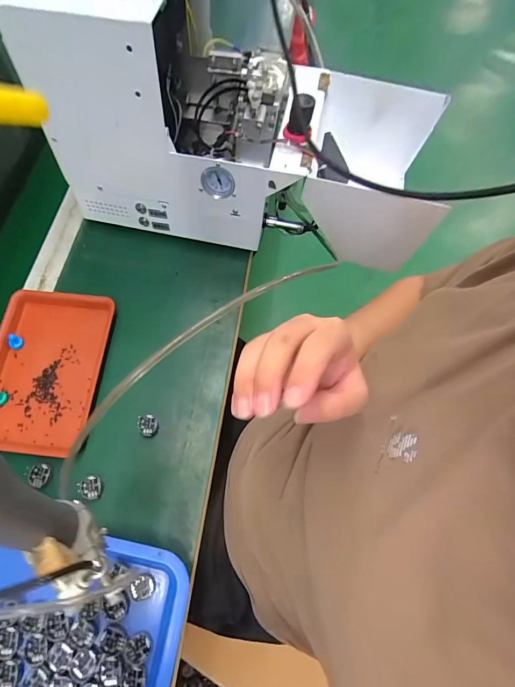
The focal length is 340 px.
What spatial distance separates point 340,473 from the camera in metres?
0.29

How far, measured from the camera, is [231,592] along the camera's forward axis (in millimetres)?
444

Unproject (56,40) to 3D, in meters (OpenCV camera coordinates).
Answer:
(-0.205, -0.296, 0.349)

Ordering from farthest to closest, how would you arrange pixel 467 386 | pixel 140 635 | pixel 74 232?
pixel 74 232
pixel 140 635
pixel 467 386

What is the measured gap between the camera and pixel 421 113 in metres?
0.60

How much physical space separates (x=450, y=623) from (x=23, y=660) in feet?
1.33

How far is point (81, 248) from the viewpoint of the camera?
54.9 cm

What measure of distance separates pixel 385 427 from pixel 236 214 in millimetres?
362

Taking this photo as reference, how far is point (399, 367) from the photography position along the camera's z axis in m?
0.29

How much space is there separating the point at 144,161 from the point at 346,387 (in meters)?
0.39

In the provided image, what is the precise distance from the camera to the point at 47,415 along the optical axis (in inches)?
16.39

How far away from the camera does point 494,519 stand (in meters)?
0.18

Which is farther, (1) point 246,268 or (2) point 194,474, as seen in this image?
(1) point 246,268

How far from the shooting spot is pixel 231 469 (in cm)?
44.7

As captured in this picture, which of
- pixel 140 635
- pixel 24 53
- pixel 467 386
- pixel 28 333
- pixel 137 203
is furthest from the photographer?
pixel 137 203

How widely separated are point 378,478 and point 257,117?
0.40m

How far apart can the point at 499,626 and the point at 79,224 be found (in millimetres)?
681

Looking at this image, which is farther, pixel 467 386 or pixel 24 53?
pixel 24 53

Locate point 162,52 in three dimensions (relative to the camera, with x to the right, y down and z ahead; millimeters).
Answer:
(-115, -323, 415)

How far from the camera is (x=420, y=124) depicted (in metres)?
0.61

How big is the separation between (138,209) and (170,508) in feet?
1.42

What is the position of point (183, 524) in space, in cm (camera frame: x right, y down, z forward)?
(-9.3, 22.0, 37.8)

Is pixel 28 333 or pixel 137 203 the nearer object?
pixel 28 333
